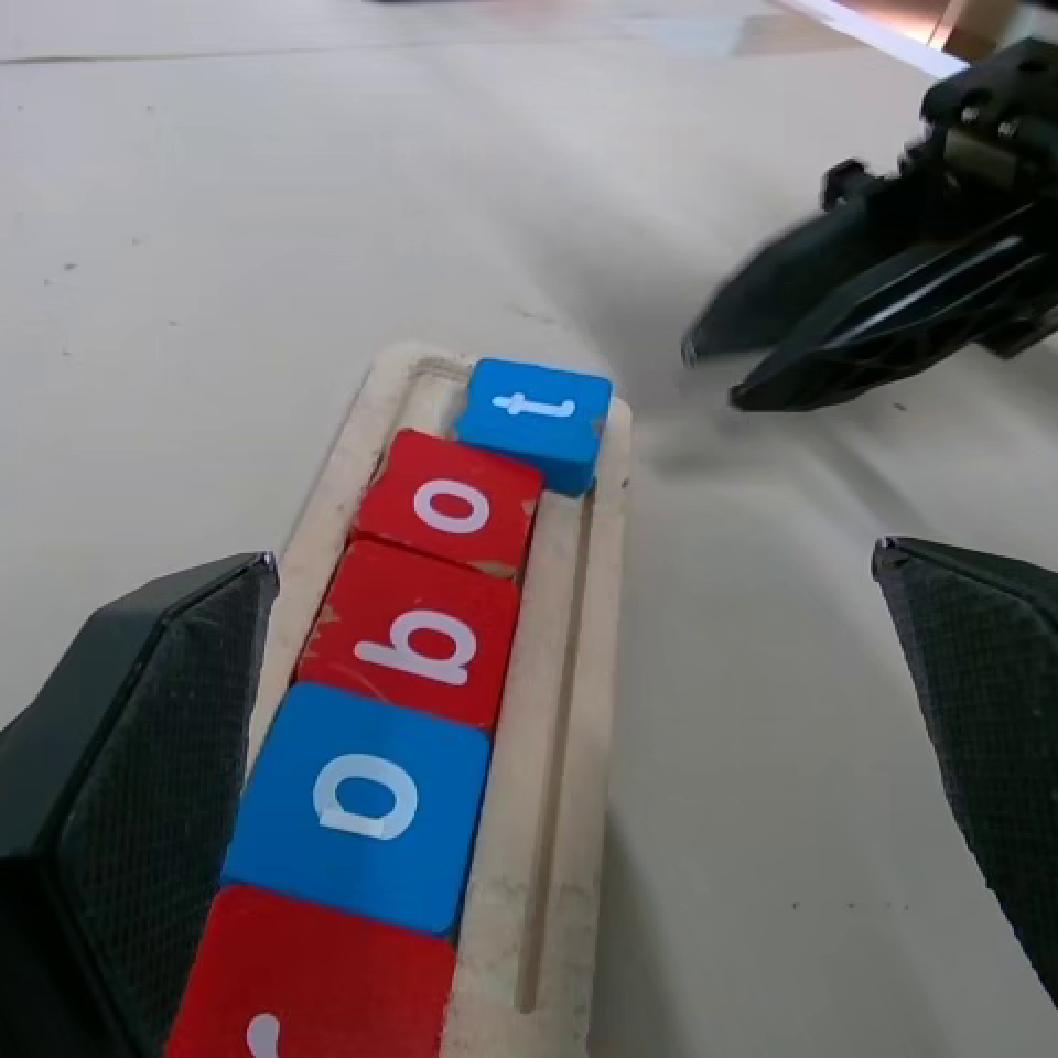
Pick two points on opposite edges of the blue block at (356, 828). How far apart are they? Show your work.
True span ≈ 3.0 cm
Edge pixels: (336, 907), (388, 706)
Span in pixels = √((388 − 336)² + (907 − 706)²) = 208 px
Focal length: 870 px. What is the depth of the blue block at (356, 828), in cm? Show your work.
Depth = focal length × true span / span in pixels = 870 × 3.0 / 208 = 12.5 cm
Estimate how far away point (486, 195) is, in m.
0.28
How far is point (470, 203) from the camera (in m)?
0.27
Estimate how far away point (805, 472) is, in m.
0.21
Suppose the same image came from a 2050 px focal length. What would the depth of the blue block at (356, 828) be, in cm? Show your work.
Depth = focal length × true span / span in pixels = 2050 × 3.0 / 208 = 29.6 cm
